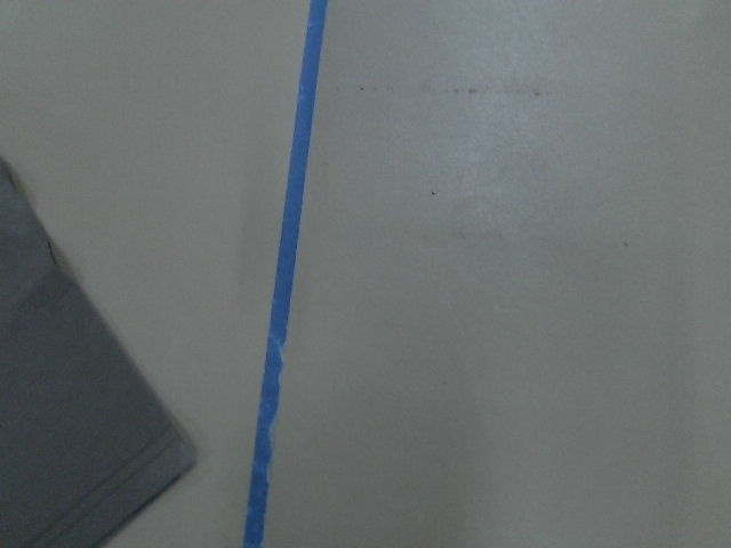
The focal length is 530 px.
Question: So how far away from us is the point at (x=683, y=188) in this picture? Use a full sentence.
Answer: The depth of the point at (x=683, y=188) is 268mm.

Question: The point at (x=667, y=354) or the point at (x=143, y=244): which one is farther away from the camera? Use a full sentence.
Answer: Seen from the camera, of the point at (x=667, y=354) and the point at (x=143, y=244) the further one is the point at (x=143, y=244).

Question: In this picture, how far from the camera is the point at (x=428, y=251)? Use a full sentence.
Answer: The point at (x=428, y=251) has a depth from the camera of 278mm.

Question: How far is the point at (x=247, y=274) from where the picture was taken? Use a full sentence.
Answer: In camera coordinates, the point at (x=247, y=274) has a depth of 288mm.

